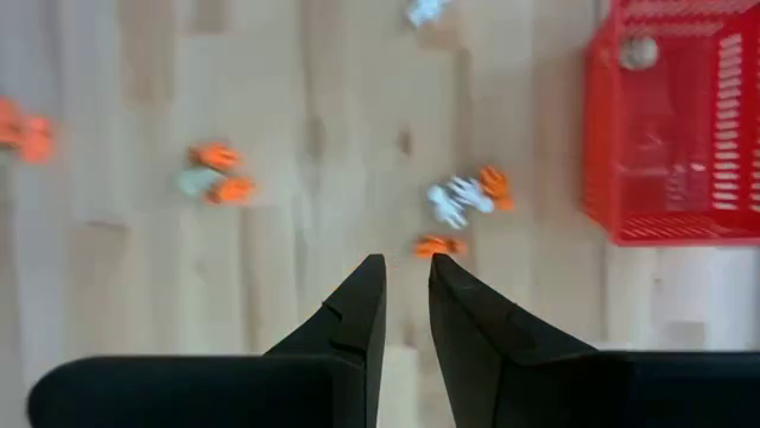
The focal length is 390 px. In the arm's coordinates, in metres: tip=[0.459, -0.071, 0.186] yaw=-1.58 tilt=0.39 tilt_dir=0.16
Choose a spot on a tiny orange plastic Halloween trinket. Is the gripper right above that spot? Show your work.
Tiny orange plastic Halloween trinket: pixel (429, 243)
Spot straight below the gripper: (409, 243)
Gap right in the image ≈ 0.014 m
Gap up in the image ≈ 0.000 m
Image right, in the arm's axes = (cos(yaw), sin(yaw)) = (cos(-1.58), sin(-1.58)) = (-0.009, -1.000)
Image up, in the arm's axes = (-sin(yaw), cos(yaw)) = (1.000, -0.009)
Move = gap right * image right + gap up * image up = 0.014 * (-0.009, -1.000) + 0.000 * (1.000, -0.009) = (0.000, -0.014) m
Goal = tip + move = (0.459, -0.071) + (0.000, -0.014) = (0.459, -0.085) m
Length of the move = sqrt(0.000^2 + (-0.014)^2) = 0.014 m
Lined up (within 0.02 m)? 0.014 < 0.02, so yes
